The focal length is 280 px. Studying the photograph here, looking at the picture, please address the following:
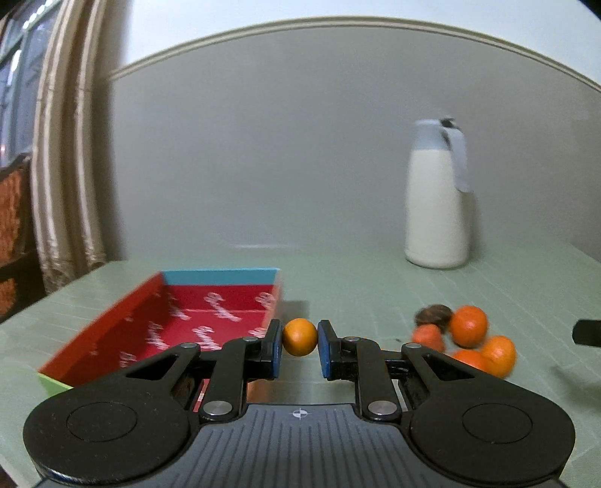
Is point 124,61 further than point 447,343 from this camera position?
Yes

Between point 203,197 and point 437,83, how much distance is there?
1.984 feet

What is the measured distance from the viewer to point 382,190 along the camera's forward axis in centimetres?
56.9

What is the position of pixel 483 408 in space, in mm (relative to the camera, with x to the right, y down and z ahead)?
(46, 37, 52)

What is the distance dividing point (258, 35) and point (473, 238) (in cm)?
69.5

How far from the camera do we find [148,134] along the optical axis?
58.9 cm

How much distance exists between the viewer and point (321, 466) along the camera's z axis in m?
0.04

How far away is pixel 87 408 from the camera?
0.05 meters

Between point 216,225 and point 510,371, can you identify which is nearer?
point 510,371

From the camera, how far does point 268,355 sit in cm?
10.0

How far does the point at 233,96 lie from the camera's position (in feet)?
1.79

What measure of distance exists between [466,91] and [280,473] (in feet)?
2.37

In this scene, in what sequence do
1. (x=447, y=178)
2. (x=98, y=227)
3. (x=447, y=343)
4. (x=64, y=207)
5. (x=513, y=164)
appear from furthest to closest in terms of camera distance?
(x=98, y=227) > (x=64, y=207) > (x=513, y=164) > (x=447, y=178) > (x=447, y=343)

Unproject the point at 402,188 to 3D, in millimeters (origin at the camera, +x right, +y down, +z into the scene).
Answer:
(218, -152, 562)

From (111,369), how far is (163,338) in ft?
0.27

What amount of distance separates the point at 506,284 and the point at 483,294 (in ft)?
0.23

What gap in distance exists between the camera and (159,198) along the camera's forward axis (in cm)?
63.1

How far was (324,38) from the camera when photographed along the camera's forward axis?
1.595ft

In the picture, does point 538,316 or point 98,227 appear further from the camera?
point 98,227

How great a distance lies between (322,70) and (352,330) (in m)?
0.53

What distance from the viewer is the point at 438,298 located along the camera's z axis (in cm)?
36.2

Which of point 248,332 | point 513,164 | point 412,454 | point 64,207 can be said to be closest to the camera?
point 412,454

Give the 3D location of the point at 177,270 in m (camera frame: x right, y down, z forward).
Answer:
(-0.164, 0.015, 0.349)
